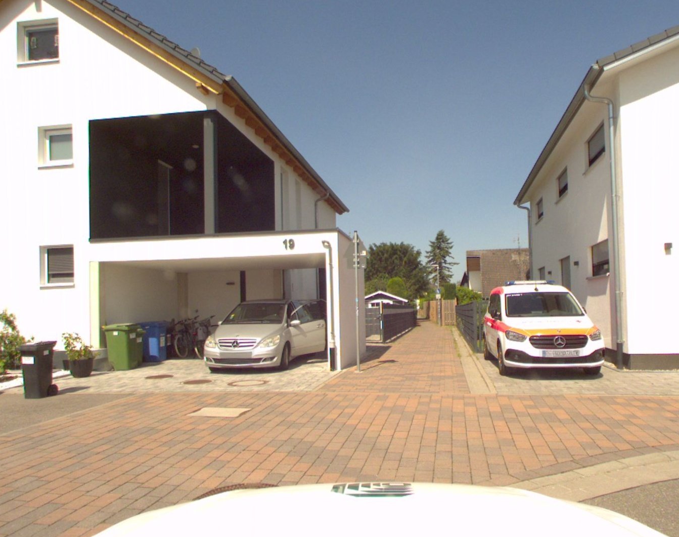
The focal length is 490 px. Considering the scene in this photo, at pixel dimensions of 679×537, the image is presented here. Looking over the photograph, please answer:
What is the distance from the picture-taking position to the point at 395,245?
47377mm

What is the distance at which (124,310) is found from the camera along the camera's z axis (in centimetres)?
1315

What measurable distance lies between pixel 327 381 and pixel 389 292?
28.1 meters

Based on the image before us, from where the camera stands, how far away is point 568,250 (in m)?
14.1

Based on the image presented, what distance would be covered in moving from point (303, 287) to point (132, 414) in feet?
39.3

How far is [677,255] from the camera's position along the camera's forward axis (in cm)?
914

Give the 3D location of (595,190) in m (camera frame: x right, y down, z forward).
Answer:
(6.01, -1.81, 11.29)

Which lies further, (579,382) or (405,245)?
(405,245)

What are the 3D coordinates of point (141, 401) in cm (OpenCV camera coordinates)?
(-307, 206, 773)

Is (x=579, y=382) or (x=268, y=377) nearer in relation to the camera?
(x=579, y=382)

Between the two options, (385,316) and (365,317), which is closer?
(365,317)

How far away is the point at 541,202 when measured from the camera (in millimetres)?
17672

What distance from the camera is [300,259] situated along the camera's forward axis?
1248cm

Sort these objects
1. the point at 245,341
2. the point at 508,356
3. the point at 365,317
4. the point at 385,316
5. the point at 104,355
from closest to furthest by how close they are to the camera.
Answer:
1. the point at 508,356
2. the point at 245,341
3. the point at 104,355
4. the point at 365,317
5. the point at 385,316

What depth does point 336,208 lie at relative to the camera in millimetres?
24109

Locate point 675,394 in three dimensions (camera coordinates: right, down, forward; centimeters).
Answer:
(486, 179, 675)

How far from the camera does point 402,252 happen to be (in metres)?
47.3

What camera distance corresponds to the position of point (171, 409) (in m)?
6.98

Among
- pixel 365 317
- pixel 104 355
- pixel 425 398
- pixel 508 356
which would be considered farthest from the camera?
pixel 365 317

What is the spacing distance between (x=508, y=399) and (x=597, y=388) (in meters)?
1.68

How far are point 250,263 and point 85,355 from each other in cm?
446

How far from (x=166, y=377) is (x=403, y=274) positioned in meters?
33.8

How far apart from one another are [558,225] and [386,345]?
6.87m
